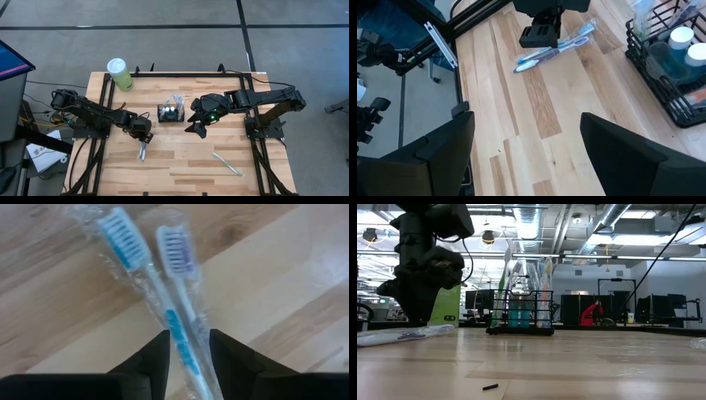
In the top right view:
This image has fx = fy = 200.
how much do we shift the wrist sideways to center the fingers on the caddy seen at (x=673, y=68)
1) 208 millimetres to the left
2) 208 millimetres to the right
2)
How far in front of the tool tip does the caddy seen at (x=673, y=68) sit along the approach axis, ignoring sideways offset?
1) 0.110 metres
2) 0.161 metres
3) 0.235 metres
2)
